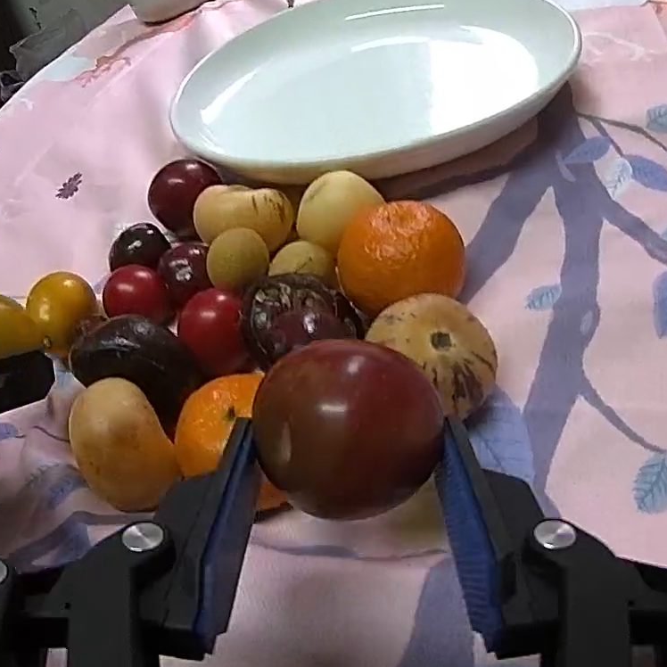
Find the true width of the dark red tomato.
A: 0.02 meters B: 0.04 meters

B: 0.04 meters

